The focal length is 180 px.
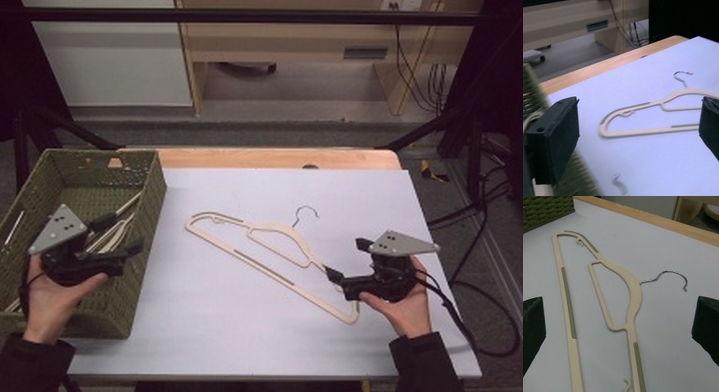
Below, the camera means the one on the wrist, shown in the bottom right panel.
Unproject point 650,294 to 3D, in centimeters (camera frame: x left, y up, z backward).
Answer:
(-4.4, -0.1, -28.2)

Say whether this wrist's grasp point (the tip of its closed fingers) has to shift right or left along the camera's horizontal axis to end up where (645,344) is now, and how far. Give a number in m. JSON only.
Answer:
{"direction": "right", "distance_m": 0.032}

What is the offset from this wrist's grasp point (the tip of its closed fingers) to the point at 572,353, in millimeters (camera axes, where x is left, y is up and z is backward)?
(56, -65, -96)

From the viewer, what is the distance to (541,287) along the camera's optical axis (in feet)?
0.924

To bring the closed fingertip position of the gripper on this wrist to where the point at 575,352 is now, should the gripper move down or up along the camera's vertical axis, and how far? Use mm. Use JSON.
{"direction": "down", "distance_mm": 64}

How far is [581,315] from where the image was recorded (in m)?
0.247

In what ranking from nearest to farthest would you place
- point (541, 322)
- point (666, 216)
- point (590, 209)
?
point (541, 322), point (590, 209), point (666, 216)

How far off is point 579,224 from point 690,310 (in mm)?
334

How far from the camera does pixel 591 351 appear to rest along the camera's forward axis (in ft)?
0.697

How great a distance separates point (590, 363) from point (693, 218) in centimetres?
192.3

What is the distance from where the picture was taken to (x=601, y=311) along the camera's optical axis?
0.255 m

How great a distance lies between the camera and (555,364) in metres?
0.199

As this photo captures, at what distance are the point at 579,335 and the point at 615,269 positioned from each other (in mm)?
139

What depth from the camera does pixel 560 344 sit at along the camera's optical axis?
0.217 metres

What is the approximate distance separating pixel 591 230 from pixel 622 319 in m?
0.260

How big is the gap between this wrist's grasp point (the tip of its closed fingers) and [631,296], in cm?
16.3

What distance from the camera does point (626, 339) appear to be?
0.743 feet

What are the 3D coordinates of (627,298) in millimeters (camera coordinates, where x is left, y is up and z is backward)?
(-9, -7, -274)

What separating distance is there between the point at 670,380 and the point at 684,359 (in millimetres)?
32

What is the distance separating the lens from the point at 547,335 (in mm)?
224

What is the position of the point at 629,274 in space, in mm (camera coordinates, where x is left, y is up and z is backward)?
(-14, 33, -309)

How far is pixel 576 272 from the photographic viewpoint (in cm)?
31.1

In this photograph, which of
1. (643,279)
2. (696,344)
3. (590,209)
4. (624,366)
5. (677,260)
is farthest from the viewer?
(590,209)

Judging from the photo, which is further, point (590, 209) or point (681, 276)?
point (590, 209)

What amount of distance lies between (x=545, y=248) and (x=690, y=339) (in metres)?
0.316

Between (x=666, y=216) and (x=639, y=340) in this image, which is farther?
(x=666, y=216)

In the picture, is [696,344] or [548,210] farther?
[548,210]
